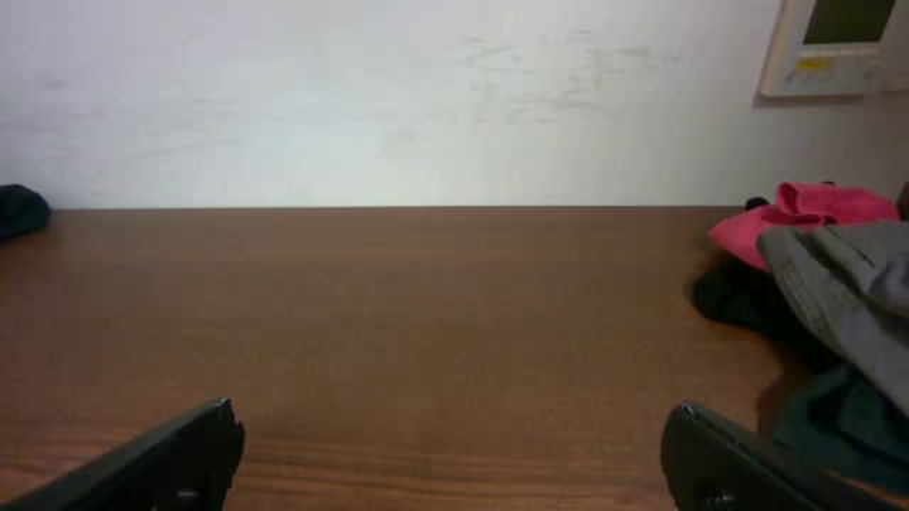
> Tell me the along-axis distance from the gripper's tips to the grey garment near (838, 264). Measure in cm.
24
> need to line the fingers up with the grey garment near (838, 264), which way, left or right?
right
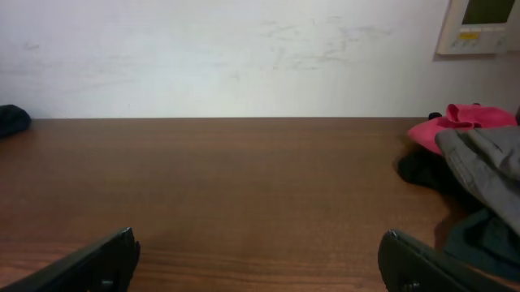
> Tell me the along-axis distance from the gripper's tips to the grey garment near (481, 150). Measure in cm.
24
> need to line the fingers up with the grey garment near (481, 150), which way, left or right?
right
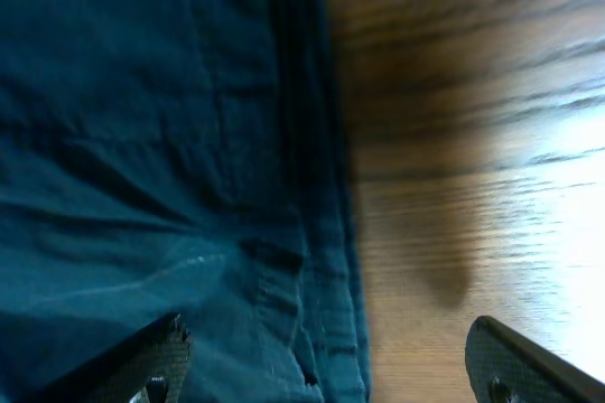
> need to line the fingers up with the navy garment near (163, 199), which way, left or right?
left
